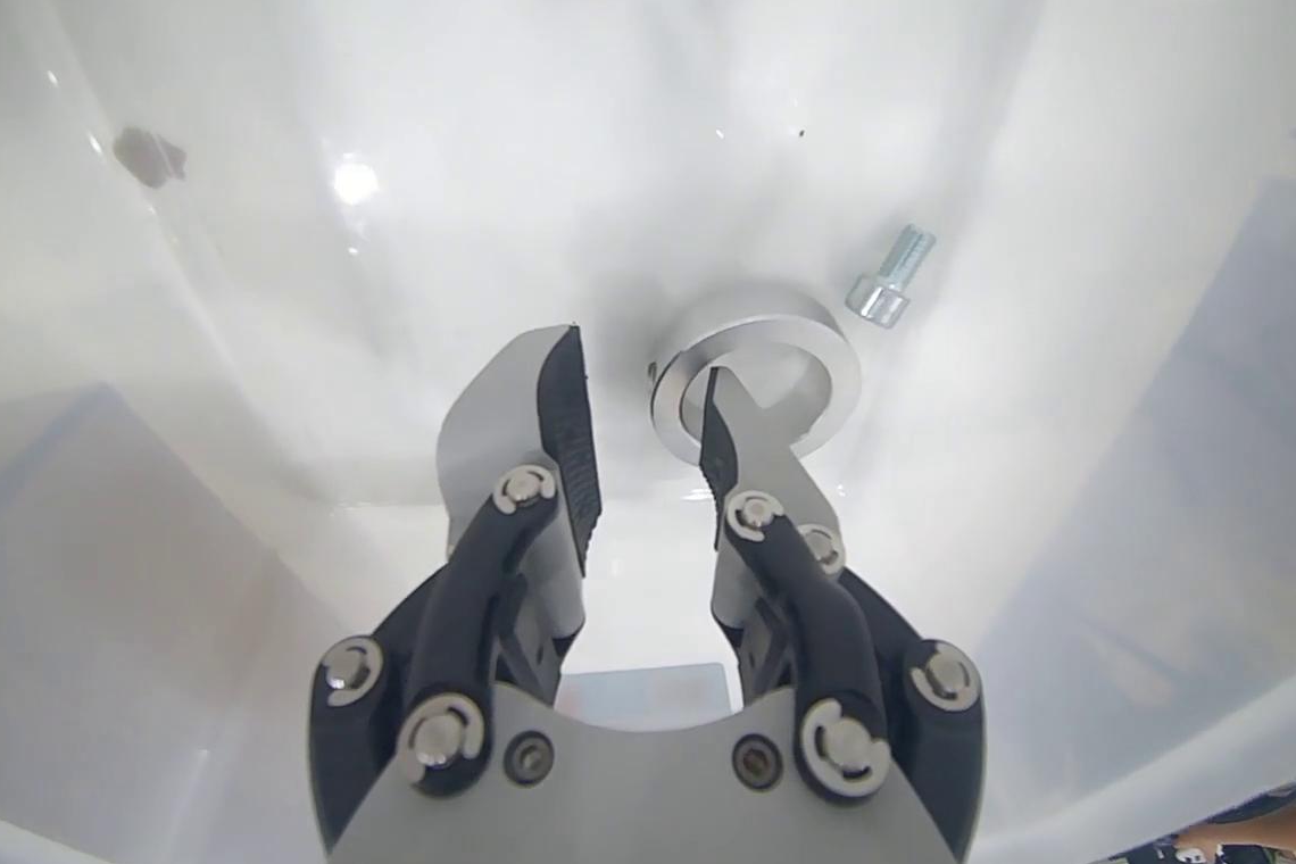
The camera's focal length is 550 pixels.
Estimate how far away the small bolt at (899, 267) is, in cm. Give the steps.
Real span ≈ 2.3 cm
Opposite edges: (864, 320), (924, 231)
Apparent span = sqrt((924 - 864)^2 + (320 - 231)^2) = 107 px
Distance = focal length * real span / apparent span = 550 * 2.3 / 107 = 11.8 cm
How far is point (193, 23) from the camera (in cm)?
8.9
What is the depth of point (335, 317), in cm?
12.8
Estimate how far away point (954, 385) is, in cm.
15.2
